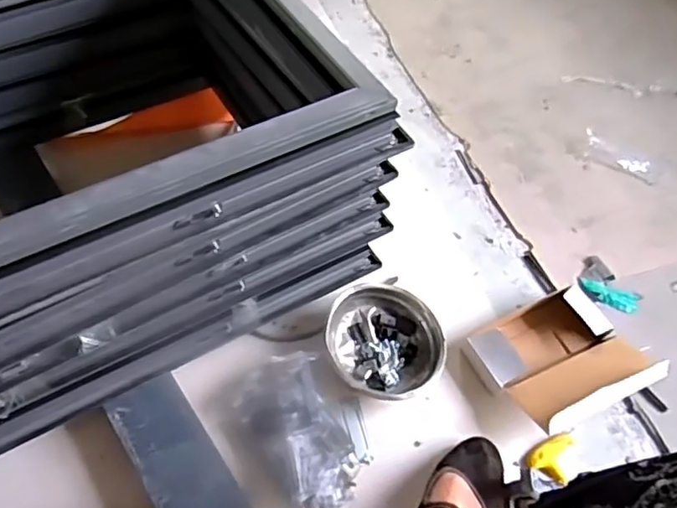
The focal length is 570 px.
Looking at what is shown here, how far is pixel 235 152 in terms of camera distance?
57.6 centimetres

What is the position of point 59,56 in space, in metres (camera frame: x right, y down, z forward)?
(-0.482, -0.340, 0.921)

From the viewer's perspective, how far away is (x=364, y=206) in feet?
2.77

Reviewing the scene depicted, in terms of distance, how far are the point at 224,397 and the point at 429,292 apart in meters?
0.42

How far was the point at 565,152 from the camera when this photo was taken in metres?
1.28

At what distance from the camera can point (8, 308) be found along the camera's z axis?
0.52 meters

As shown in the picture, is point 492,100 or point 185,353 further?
point 492,100

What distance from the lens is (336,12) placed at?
1.46 meters

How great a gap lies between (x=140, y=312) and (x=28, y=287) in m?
0.16

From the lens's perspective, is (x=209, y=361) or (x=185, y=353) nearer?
(x=185, y=353)

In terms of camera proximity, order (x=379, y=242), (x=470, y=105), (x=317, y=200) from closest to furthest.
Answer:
(x=317, y=200) < (x=379, y=242) < (x=470, y=105)

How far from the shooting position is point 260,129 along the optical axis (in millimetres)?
592

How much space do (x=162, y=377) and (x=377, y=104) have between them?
0.47 metres

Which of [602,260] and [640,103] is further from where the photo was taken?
[640,103]

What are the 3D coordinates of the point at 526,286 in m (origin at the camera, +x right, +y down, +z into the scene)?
(0.332, 0.054, 1.078)

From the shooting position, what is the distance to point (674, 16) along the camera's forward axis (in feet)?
5.56

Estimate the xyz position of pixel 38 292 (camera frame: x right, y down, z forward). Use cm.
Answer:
(-28.6, 3.7, 52.3)

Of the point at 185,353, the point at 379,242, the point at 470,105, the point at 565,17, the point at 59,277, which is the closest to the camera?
the point at 59,277

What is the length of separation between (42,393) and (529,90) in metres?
1.21

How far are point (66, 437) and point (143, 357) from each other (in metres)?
0.17

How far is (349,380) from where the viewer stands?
881 millimetres

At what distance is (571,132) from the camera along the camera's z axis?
1.31 meters

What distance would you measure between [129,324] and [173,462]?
212 millimetres
